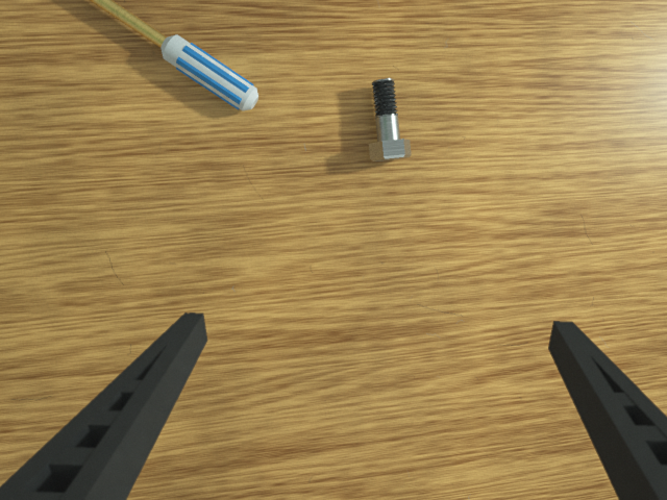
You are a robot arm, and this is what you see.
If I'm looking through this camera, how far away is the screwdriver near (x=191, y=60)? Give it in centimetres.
24.0 cm
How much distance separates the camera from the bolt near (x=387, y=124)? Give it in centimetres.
24.9 cm
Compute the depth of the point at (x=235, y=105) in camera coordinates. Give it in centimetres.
24.9 cm
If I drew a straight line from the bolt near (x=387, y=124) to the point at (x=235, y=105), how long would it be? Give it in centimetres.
7.5 cm
